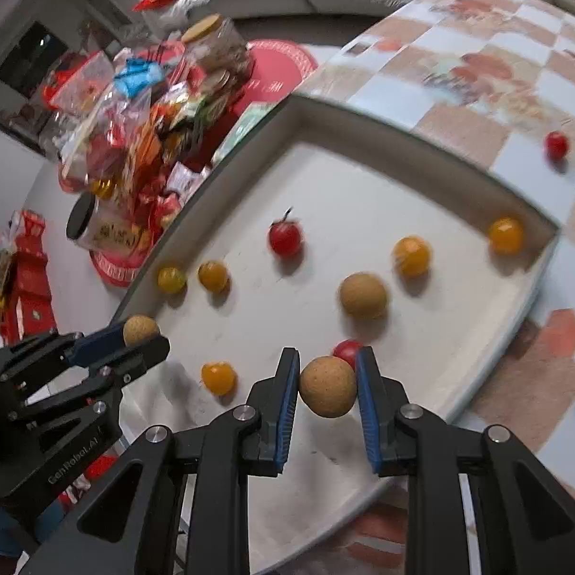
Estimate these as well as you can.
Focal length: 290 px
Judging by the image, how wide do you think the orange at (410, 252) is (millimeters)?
20mm
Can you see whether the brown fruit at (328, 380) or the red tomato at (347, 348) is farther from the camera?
the red tomato
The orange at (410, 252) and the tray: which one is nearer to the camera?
the orange
